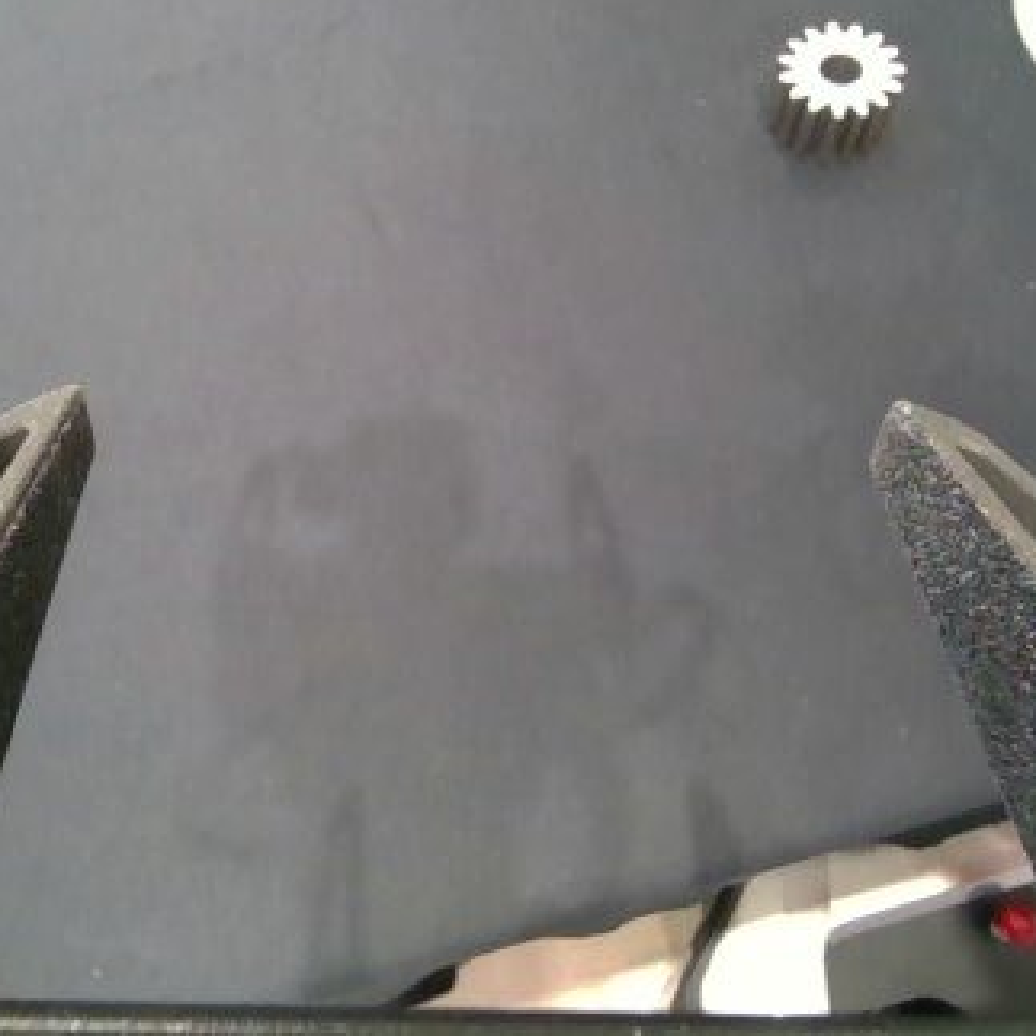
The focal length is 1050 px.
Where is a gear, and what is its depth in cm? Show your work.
Position in the image: (841, 72)
Edge pixels: (829, 153), (847, 26)
Size in pixels = sqrt((847 - 829)^2 + (153 - 26)^2) = 128 px
Real size: about 4.6 cm
Depth = focal length * real size / size in pixels = 1050 * 4.6 / 128 = 37.7 cm
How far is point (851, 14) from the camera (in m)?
0.402
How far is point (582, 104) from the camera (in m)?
0.399
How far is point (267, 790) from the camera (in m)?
0.315
